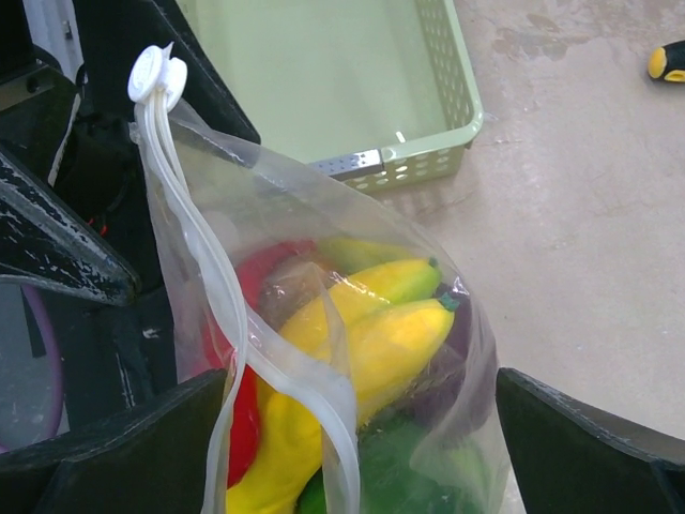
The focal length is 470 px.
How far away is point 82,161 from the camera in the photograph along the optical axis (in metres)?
0.335

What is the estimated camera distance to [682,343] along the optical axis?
0.975 feet

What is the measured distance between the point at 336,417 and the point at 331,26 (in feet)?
1.238

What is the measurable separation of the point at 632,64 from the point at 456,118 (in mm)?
158

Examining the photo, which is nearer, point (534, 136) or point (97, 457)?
point (97, 457)

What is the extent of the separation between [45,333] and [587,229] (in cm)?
42.0

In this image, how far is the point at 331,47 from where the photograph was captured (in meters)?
0.399

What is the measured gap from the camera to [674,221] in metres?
0.317

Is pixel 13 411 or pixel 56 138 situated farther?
pixel 13 411

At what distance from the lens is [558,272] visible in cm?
32.3

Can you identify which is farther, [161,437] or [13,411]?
[13,411]

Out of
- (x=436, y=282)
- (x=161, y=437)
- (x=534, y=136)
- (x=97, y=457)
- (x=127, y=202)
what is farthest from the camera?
(x=127, y=202)

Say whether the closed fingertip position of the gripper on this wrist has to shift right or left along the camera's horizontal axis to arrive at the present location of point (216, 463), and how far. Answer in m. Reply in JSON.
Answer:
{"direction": "left", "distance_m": 0.041}

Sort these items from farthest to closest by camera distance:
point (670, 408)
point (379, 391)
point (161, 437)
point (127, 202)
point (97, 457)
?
point (127, 202), point (670, 408), point (379, 391), point (161, 437), point (97, 457)

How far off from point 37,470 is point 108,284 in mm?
71

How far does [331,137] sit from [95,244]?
278mm

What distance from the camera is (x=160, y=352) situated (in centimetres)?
35.7

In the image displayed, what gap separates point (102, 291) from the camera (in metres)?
0.131

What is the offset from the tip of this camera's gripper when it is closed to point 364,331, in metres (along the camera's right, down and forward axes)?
(0.001, -0.013, 0.011)

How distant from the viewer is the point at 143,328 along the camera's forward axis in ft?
1.193

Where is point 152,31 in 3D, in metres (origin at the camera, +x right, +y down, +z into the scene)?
(-0.068, -0.081, 0.171)

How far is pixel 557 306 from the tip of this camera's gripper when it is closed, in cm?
22.5

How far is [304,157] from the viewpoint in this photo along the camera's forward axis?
378mm

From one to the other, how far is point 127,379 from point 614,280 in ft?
1.189

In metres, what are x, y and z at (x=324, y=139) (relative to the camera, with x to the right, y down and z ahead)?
(-0.014, -0.095, 0.379)

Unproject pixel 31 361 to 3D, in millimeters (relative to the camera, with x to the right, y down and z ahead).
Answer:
(-241, 81, 370)

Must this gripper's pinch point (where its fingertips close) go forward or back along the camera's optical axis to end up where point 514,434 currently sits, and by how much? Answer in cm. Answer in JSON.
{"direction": "back", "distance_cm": 2.3}
